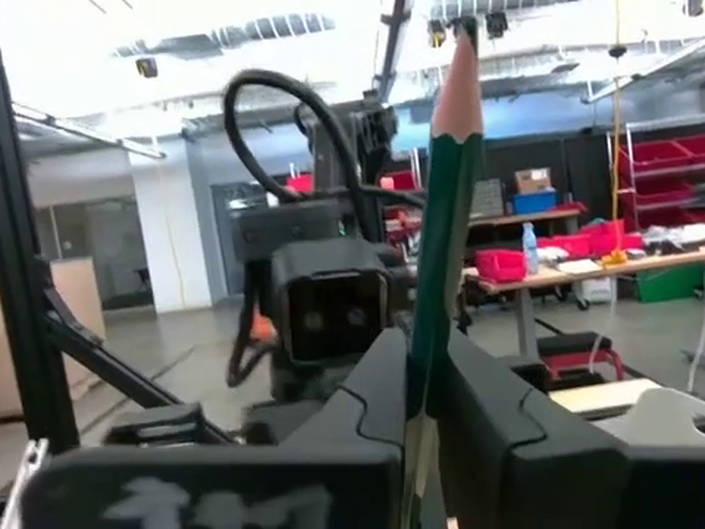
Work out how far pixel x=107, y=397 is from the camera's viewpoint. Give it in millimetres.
About 3556 millimetres
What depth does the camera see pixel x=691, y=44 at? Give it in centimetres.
About 442.3 centimetres
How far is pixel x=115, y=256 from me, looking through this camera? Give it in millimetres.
About 5171 millimetres
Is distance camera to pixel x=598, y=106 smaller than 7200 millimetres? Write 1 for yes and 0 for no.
1
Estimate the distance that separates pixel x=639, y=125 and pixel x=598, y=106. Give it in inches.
About 20.9 inches
